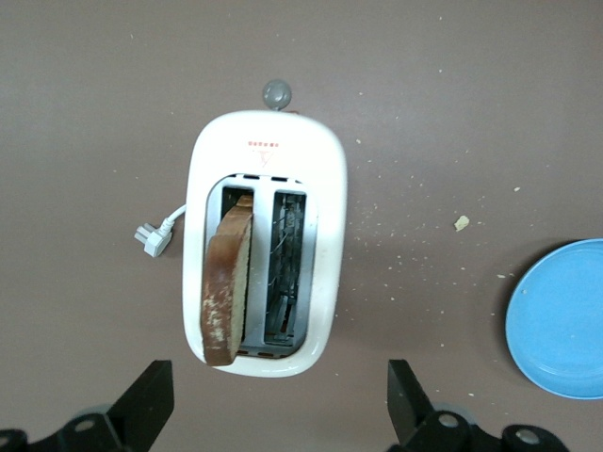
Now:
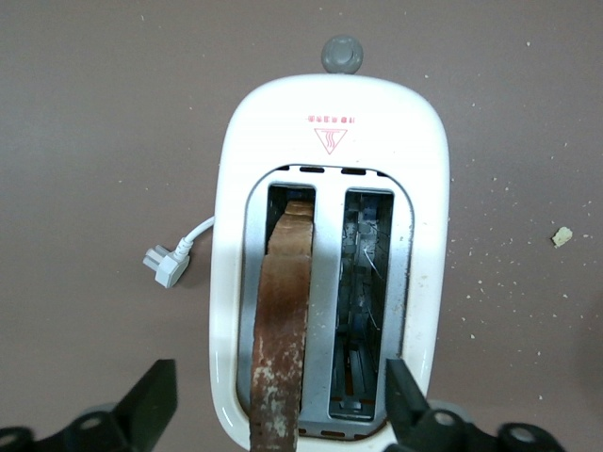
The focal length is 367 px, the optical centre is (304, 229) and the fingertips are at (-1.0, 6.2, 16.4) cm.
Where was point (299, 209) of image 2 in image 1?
[247, 202]
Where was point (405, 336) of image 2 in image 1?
[312, 290]
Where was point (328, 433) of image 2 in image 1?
[262, 354]
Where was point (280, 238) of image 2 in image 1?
[224, 224]
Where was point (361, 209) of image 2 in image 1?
[296, 202]
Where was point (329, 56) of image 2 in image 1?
[267, 95]
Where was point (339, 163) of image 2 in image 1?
[269, 173]
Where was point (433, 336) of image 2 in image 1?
[334, 291]
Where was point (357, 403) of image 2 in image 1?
[286, 336]
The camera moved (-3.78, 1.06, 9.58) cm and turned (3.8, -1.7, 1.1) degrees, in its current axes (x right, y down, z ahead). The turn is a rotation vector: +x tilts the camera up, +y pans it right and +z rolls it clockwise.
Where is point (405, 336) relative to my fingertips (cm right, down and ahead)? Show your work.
Match in image 1: (312, 290)
Lens distortion: small
Without the rotation = (312, 290) rotated by (-3.8, 1.7, -1.1) degrees = (325, 315)
Parallax in x = 325 - 405 = -80 px
Pixels from centre = 325 - 304 = 21 px
Depth = (focal length · move right - pixels from centre · move ahead) / parallax = (367 · (-3.78) - 21 · 9.58) / (-80) = (-1387.26 - 201.18) / (-80) = -1588.44 / (-80) = 19.9 cm
Right of the camera = (x - centre x) · depth / focal length = (405 - 304) · 19.9 / 367 = 5.5 cm
Down from the camera = (y - centre y) · depth / focal length = (336 - 229) · 19.9 / 367 = 5.8 cm
Offset = (right, down, depth) - fingertips = (5.5, 5.8, 19.9) - (-1.0, 6.2, 16.4) = (6.5, -0.4, 3.5) cm
Is that point where the fingertips would close? no
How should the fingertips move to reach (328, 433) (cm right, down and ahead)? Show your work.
Match in image 1: (262, 354)
Lens distortion: small
Without the rotation = (262, 354) rotated by (-3.8, 1.7, -1.1) degrees = (275, 382)
Parallax in x = 275 - 328 = -53 px
Pixels from centre = 275 - 304 = -29 px
Depth = (focal length · move right - pixels from centre · move ahead) / parallax = (367 · (-3.78) - (-29) · 9.58) / (-53) = (-1387.26 - (-277.82)) / (-53) = -1109.44 / (-53) = 20.9 cm
Right of the camera = (x - centre x) · depth / focal length = (328 - 304) · 20.9 / 367 = 1.4 cm
Down from the camera = (y - centre y) · depth / focal length = (433 - 229) · 20.9 / 367 = 11.6 cm
Offset = (right, down, depth) - fingertips = (1.4, 11.6, 20.9) - (-1.0, 6.2, 16.4) = (2.4, 5.4, 4.5) cm
Is that point where the fingertips would close? no
